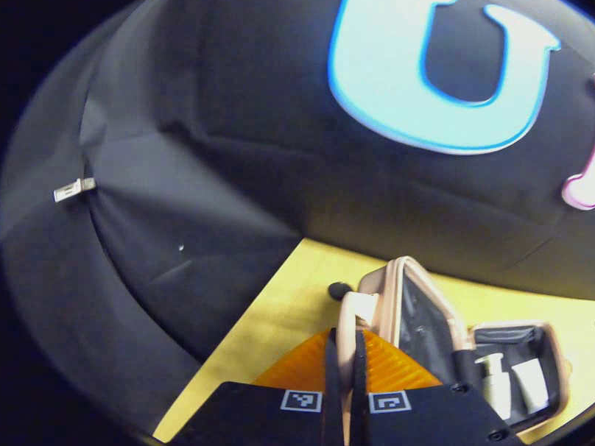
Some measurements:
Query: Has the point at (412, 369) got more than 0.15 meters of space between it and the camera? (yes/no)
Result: no
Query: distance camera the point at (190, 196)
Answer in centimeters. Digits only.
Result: 46.0
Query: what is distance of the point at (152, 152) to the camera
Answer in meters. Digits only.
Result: 0.411
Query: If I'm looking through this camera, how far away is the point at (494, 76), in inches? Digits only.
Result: 6.0
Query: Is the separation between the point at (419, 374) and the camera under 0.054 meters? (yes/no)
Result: no
